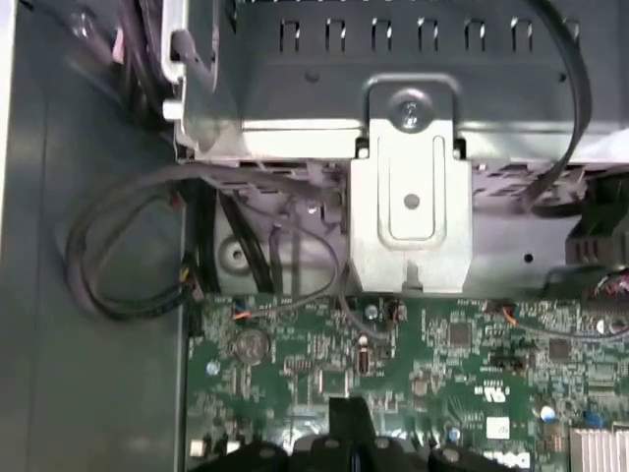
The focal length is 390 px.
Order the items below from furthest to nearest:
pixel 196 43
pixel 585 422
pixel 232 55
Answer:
pixel 585 422, pixel 232 55, pixel 196 43

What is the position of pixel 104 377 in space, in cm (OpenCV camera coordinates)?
(-8.3, 5.4, 15.2)

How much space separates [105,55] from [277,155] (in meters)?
0.076

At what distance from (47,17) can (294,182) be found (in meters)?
0.095

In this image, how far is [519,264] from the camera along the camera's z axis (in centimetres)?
24.3

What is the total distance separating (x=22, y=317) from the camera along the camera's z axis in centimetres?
11.0

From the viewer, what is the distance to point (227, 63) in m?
0.138

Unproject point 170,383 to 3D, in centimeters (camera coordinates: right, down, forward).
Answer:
(-8.1, 8.1, 21.8)

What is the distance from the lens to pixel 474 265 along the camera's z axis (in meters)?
0.244

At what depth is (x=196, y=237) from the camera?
0.245 m

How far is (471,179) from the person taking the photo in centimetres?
15.3

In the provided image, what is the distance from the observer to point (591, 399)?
22.3cm

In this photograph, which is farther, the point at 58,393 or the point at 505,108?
the point at 505,108

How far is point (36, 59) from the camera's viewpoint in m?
0.117

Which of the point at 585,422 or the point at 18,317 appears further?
the point at 585,422

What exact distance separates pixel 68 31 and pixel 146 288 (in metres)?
0.108

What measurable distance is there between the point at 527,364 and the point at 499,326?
27 millimetres

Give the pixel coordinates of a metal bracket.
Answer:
(409, 215)
